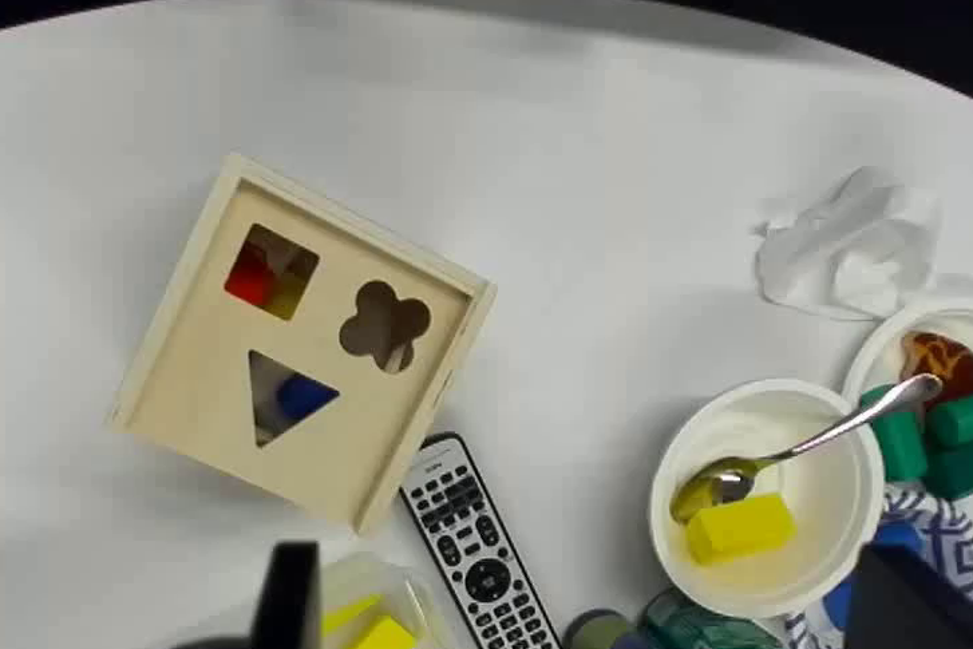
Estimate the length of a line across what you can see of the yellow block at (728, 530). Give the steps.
True size ≈ 6.9 cm
Edge pixels: (686, 541), (790, 515)
Apparent size = sqrt((790 - 686)^2 + (541 - 515)^2) = 107 px
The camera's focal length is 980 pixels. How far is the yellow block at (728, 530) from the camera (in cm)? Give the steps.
Distance = focal length * true size / apparent size = 980 * 6.9 / 107 = 63.2 cm
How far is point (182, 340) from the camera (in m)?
0.496
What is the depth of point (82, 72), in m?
0.545
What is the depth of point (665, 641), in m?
0.632
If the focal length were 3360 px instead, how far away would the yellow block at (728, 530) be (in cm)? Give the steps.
Distance = focal length * true size / apparent size = 3360 * 6.9 / 107 = 216.7 cm
